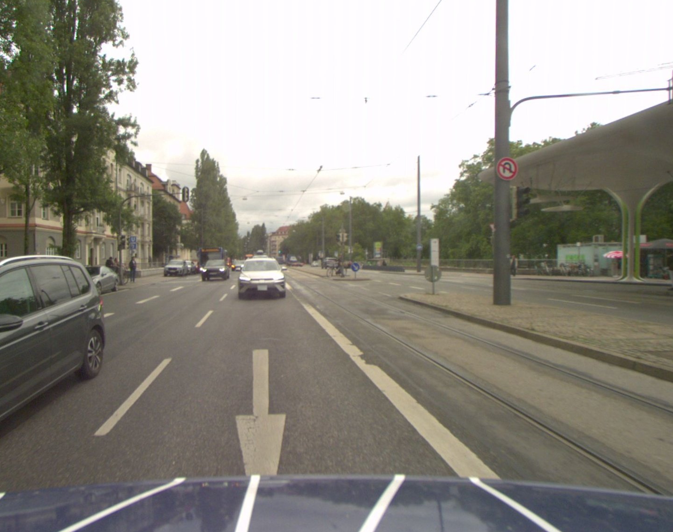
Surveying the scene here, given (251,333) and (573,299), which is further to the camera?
(573,299)

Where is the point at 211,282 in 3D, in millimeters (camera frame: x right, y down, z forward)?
(-8659, 1120, 27670)

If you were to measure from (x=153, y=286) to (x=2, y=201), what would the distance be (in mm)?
22036

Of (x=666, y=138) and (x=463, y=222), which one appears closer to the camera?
(x=666, y=138)

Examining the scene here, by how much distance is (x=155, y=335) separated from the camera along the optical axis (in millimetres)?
8892

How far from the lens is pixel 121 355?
23.1ft

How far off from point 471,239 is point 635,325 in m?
75.2

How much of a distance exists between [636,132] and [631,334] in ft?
40.6

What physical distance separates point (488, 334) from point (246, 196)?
151 feet

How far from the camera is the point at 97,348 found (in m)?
5.39

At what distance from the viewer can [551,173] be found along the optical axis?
2908 centimetres

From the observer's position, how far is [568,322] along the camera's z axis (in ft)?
33.7

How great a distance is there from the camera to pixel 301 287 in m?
22.2

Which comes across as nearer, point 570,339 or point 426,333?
point 570,339

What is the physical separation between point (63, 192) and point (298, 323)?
75.2 ft

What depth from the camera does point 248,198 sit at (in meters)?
52.7

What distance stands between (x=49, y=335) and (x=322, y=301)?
11740 millimetres

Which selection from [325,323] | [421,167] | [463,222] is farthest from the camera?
[463,222]

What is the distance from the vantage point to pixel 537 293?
2094cm

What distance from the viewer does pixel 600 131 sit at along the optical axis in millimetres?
18727

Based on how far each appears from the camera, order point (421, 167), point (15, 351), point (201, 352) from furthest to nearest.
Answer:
point (421, 167), point (201, 352), point (15, 351)

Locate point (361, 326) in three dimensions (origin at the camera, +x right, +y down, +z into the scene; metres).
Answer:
(0.44, 1.40, 10.19)

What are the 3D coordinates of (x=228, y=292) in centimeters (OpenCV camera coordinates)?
(-523, 126, 1945)
